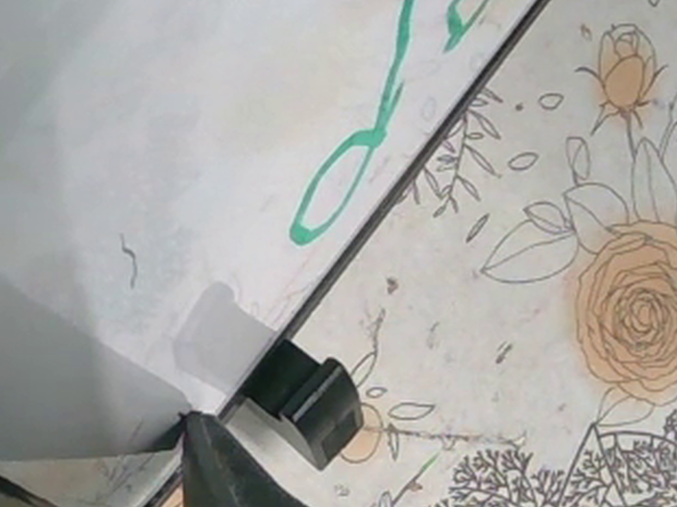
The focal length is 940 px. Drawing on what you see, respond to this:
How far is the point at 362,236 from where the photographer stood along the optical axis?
0.192 metres

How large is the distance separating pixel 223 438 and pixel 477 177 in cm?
10.8

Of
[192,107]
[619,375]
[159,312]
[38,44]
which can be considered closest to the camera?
[38,44]

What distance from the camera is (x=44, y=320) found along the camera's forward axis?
7.5 cm

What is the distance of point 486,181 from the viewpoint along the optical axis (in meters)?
0.219

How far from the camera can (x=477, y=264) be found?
21.8cm

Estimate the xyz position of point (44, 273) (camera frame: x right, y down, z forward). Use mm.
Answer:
(-23, 1, 70)

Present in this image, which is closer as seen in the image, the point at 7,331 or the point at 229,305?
the point at 7,331

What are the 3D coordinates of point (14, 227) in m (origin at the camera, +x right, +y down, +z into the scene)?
(-0.022, -0.002, 0.062)

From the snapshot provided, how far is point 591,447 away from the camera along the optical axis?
0.229 m

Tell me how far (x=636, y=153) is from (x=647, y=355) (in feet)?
0.154

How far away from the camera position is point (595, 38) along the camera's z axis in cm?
23.4

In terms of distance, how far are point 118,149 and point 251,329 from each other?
7.8 cm

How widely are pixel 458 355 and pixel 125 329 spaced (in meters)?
0.130

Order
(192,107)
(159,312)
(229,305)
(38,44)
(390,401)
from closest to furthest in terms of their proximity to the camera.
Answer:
(38,44)
(192,107)
(159,312)
(229,305)
(390,401)

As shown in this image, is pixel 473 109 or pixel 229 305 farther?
pixel 473 109

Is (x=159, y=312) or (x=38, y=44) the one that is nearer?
(x=38, y=44)

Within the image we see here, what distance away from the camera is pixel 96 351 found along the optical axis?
0.296 ft

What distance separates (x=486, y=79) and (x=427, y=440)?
7.9 centimetres

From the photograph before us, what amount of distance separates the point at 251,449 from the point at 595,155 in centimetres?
10.5

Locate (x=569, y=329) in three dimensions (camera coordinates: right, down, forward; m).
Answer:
(0.050, 0.018, 0.228)

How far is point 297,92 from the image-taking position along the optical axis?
0.327 feet

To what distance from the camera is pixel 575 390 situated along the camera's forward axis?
22.8cm
